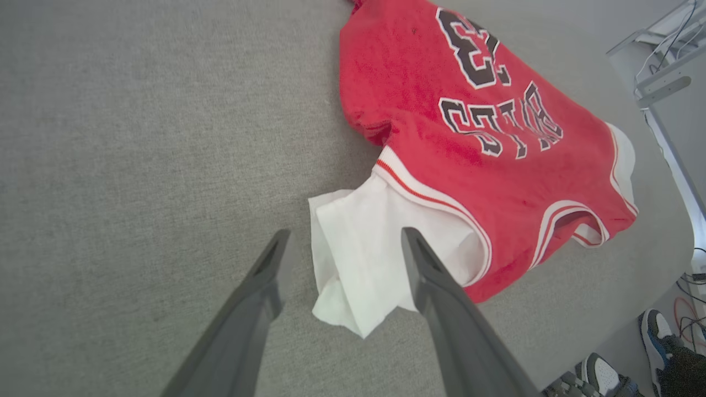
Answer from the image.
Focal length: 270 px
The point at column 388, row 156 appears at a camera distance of 0.165 m.
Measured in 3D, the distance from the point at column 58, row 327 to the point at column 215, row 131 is 0.148 m.
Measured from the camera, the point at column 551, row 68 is 0.392 m away.
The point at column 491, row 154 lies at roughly 0.212 m from the camera.
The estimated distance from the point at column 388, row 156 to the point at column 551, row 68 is 0.400 m.
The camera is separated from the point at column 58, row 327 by 0.139 m.
